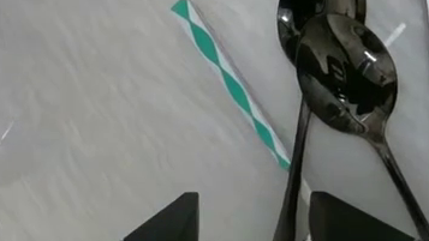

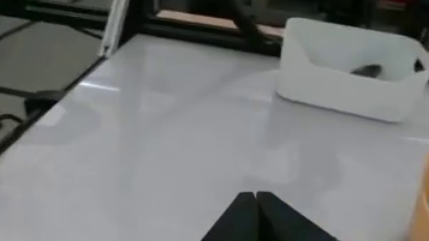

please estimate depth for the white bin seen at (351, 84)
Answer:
0.509 metres
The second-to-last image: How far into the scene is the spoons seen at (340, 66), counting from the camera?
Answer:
0.166 metres
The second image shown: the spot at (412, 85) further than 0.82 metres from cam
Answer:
No
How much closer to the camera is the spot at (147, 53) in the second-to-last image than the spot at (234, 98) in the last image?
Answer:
0.314 metres
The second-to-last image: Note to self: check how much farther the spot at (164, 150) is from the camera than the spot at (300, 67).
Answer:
0.037 metres
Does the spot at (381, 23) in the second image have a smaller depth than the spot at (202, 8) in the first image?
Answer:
No
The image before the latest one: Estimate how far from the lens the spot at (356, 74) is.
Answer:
0.164 metres
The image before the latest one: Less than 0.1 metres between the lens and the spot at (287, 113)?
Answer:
No
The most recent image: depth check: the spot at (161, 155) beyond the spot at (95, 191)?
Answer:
Yes
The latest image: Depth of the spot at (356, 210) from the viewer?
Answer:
0.362 metres
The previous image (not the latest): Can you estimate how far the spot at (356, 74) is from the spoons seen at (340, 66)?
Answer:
0.007 metres
